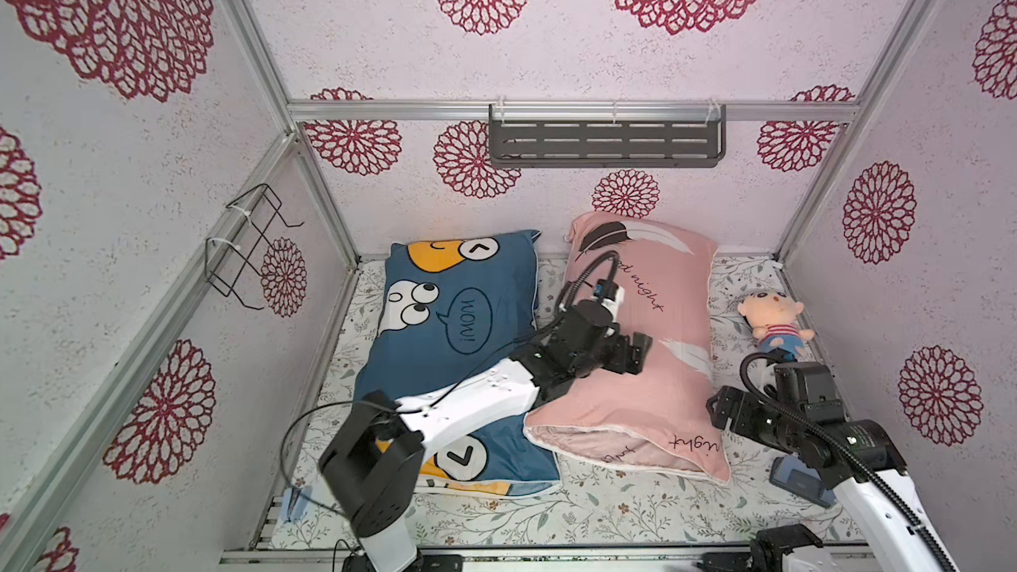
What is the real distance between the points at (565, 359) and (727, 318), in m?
0.63
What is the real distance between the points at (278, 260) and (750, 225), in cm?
114.7
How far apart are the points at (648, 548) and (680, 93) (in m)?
0.88
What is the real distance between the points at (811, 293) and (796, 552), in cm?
72.2
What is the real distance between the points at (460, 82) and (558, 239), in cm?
47.6
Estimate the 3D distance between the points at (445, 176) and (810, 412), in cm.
89.4
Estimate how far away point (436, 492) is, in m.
0.84
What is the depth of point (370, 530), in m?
0.47
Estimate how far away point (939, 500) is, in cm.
78.7
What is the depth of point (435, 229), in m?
1.21
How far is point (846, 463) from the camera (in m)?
0.49
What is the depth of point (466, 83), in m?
0.92
